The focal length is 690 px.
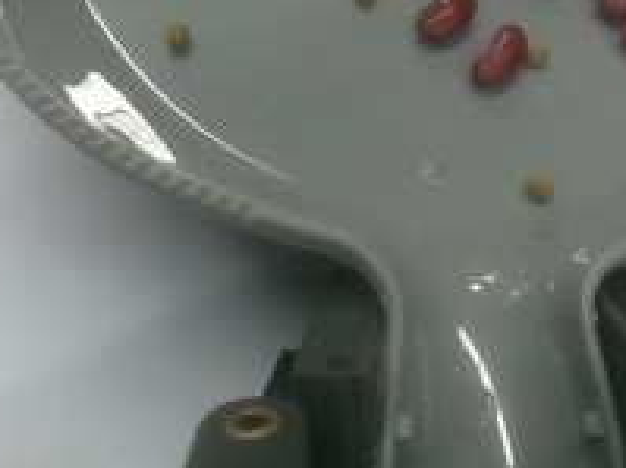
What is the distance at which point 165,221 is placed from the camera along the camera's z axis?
0.137 meters

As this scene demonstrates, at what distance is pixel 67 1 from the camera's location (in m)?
0.144

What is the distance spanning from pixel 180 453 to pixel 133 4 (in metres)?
0.089

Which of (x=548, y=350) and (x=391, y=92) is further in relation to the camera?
(x=391, y=92)

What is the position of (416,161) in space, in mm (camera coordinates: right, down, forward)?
(19, -13, 125)

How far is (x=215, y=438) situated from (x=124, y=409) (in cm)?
6.2

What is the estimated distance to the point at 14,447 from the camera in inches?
4.80

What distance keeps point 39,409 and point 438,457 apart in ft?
0.259

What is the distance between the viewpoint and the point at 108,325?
0.133 m

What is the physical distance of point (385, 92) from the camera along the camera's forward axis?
0.137m

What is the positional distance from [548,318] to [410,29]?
0.284 feet

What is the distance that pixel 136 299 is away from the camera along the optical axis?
0.135 metres

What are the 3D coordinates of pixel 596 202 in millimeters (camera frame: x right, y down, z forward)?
(52, -6, 120)

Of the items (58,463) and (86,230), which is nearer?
(58,463)

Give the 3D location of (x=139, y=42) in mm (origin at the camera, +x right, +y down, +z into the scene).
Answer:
(-33, -37, 141)

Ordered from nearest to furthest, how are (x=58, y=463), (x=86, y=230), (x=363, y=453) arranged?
(x=363, y=453), (x=58, y=463), (x=86, y=230)

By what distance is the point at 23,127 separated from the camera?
0.154 meters

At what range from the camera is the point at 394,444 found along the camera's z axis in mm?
75

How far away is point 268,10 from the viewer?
5.87 inches

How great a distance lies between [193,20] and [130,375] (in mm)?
72

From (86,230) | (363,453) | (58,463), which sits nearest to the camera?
(363,453)

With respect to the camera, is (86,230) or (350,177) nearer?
(350,177)
